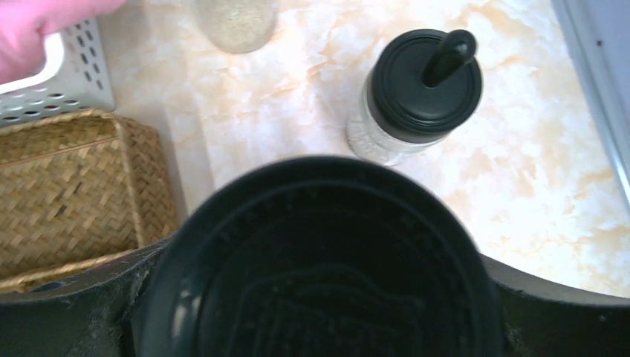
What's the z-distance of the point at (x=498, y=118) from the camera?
29.3 cm

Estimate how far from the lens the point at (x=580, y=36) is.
31.9 cm

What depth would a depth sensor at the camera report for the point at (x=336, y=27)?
29.8 cm

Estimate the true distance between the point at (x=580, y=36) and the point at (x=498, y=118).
13.4 cm

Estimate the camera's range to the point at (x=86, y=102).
24.8 cm

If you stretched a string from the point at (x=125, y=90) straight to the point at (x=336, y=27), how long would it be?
20.0 cm

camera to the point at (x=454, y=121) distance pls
17.8 cm

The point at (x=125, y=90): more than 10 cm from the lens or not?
yep

